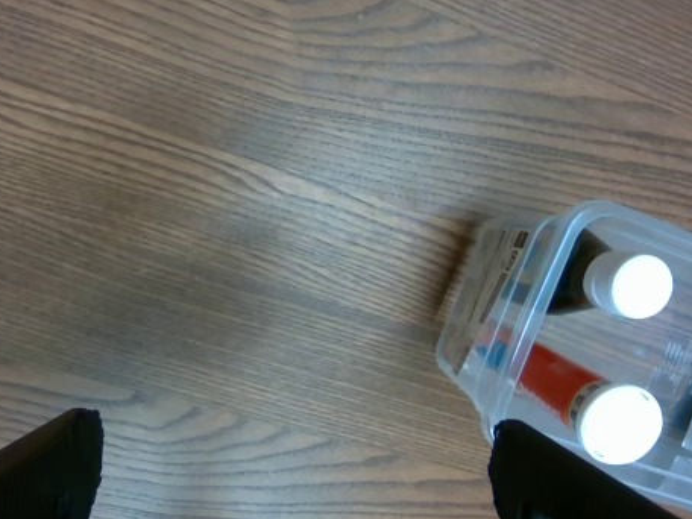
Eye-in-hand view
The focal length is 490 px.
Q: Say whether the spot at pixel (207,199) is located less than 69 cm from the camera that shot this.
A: Yes.
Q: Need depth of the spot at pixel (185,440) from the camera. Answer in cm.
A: 31 cm.
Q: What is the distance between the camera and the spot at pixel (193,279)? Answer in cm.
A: 30 cm.
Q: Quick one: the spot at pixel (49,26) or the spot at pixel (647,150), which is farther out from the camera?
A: The spot at pixel (647,150).
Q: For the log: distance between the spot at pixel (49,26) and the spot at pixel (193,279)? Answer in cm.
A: 17 cm.
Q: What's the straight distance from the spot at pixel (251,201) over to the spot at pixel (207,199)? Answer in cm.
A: 3 cm.
